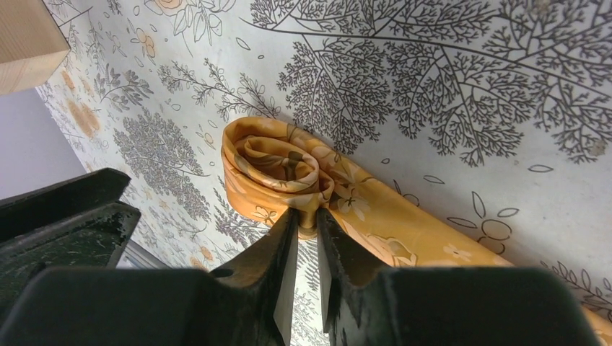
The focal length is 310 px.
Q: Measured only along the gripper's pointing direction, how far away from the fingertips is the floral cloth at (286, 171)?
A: about 0.7 centimeters
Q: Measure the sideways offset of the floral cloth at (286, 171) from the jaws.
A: left: 0.9 centimeters
